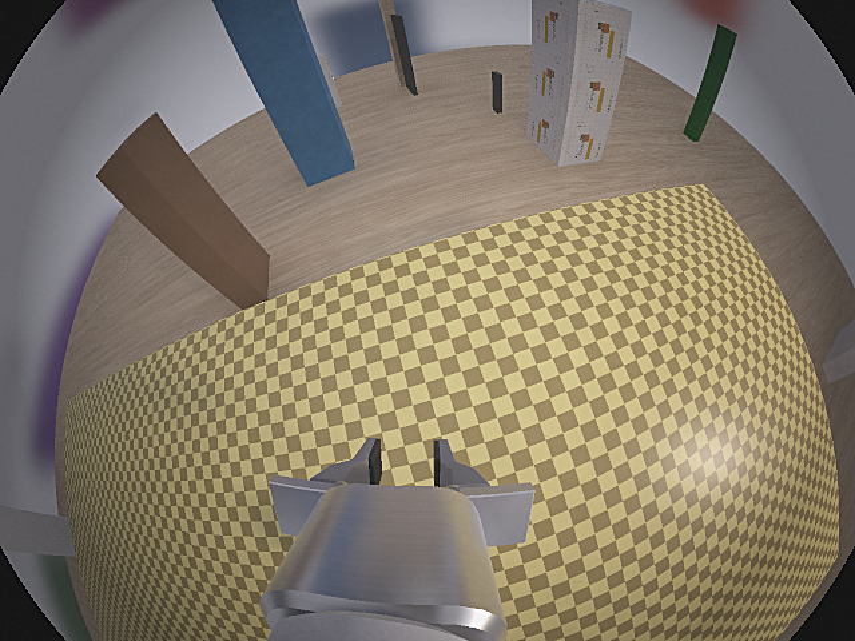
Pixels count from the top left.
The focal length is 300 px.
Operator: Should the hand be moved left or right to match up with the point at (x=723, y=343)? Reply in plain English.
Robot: Right.
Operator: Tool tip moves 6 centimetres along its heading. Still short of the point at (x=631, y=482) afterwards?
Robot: Yes
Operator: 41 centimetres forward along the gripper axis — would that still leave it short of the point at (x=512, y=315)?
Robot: No
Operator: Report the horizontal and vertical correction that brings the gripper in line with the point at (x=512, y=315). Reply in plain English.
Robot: You'd go 10.6 centimetres right and 6.8 centimetres up.
